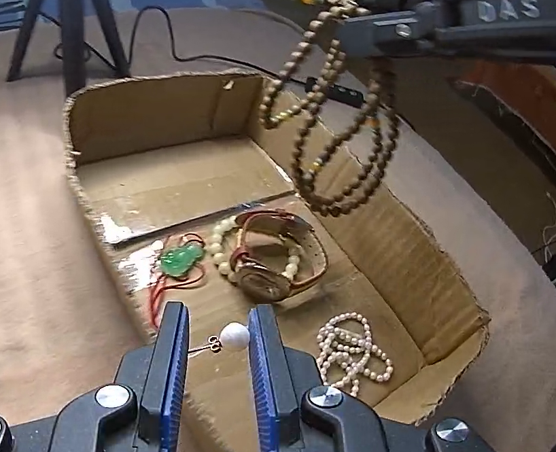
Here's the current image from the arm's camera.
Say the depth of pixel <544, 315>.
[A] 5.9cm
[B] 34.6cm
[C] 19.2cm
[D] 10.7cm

[B] 34.6cm

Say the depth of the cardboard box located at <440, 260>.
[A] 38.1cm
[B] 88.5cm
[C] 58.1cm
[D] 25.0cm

[D] 25.0cm

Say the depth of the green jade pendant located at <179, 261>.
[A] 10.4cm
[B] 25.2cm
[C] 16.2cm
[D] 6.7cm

[B] 25.2cm

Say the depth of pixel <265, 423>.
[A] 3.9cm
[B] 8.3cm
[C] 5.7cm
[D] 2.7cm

[B] 8.3cm

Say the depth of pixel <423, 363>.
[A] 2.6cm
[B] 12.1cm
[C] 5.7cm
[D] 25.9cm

[D] 25.9cm

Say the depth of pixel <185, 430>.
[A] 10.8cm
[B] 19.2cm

[B] 19.2cm

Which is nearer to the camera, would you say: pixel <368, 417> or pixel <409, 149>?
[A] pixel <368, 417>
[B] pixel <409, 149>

[A] pixel <368, 417>

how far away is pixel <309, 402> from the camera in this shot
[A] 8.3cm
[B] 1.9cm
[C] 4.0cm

[A] 8.3cm

